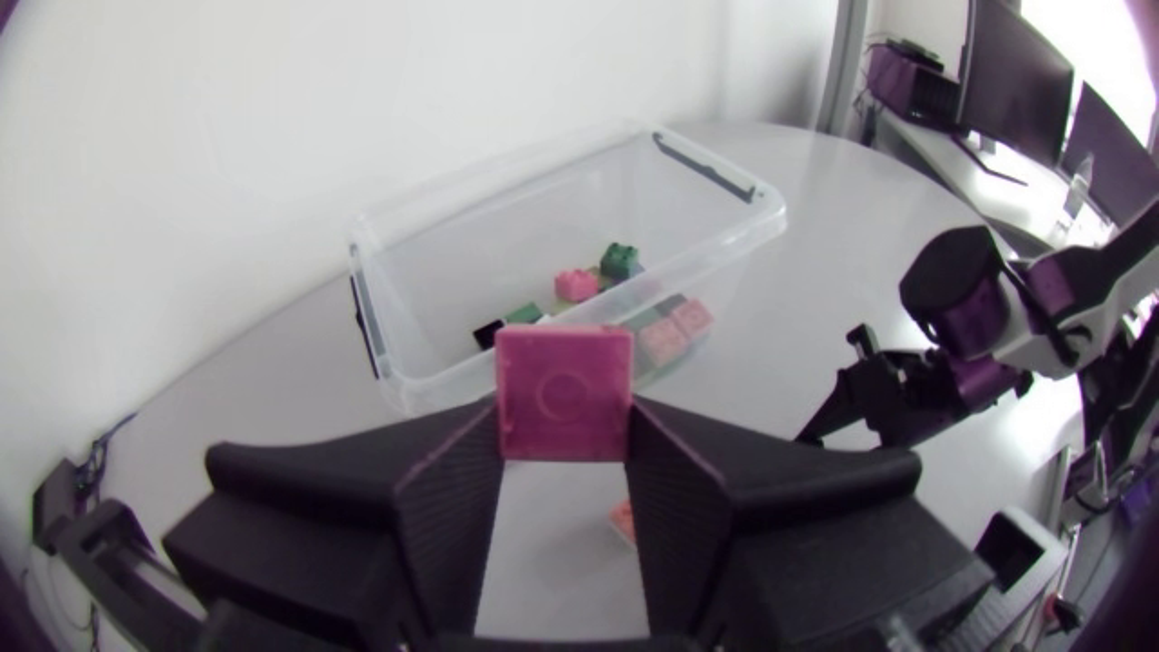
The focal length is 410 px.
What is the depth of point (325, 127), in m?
0.402
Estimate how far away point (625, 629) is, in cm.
22.0
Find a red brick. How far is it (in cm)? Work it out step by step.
Pixel: (565, 392)
Endpoints: (497, 392), (631, 392)
Apparent span = 631 − 497 = 134 px
True span ≈ 3.0 cm
Depth = focal length × true span ÷ apparent span = 410 × 3.0 ÷ 134 = 9.2 cm
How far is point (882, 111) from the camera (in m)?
0.930
